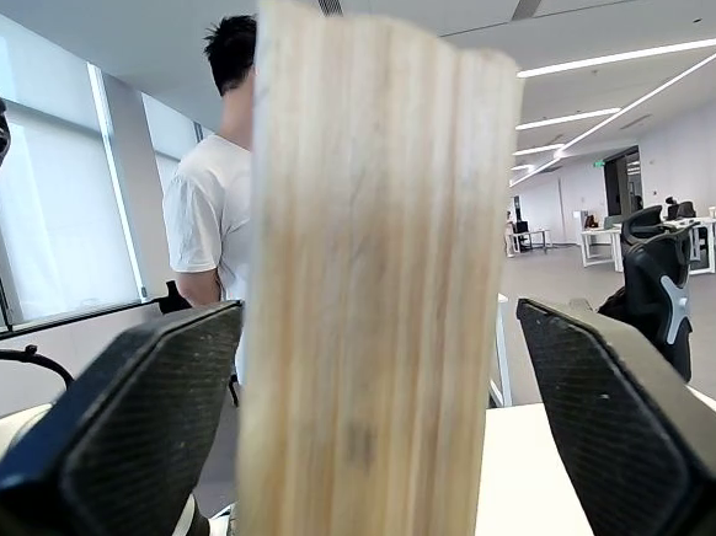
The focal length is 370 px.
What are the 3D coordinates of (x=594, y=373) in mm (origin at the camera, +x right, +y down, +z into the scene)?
(42, 19, 64)

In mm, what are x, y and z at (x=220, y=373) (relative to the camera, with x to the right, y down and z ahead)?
(-32, 25, 88)

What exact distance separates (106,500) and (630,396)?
0.076 metres

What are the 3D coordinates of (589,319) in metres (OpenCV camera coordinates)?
(0.047, 0.010, 0.074)

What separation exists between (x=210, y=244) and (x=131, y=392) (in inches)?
37.63

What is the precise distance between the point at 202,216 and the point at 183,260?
4.56 inches

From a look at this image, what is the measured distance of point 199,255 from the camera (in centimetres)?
93.9

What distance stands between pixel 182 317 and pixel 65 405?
0.028 m

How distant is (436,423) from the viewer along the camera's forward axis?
0.079 metres

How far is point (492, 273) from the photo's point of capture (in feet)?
0.256

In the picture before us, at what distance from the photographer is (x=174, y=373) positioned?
6.8 centimetres

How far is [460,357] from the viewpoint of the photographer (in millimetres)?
77

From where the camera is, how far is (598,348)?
0.209ft

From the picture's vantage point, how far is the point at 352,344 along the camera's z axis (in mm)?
76

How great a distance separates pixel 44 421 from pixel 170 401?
0.019 meters

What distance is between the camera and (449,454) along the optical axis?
3.14 inches

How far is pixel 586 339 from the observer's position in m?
0.068
